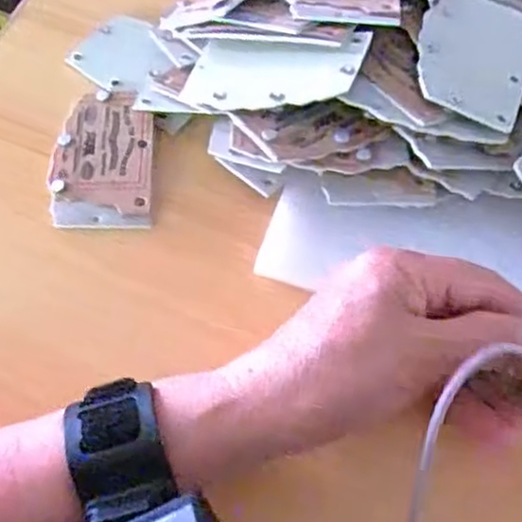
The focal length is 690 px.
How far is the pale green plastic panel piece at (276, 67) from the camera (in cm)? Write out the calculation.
Edges: (188, 77), (360, 68)
Actual size: about 8.5 cm
Apparent size = sqrt((360 - 188)^2 + (77 - 68)^2) = 172 px
Depth = focal length * actual size / apparent size = 690 * 8.5 / 172 = 34.1 cm
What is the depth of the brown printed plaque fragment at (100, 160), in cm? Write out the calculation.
Edges: (95, 94), (95, 228)
Actual size: about 7.2 cm
Apparent size = 228 - 94 = 134 px
Depth = focal length * actual size / apparent size = 690 * 7.2 / 134 = 37.1 cm
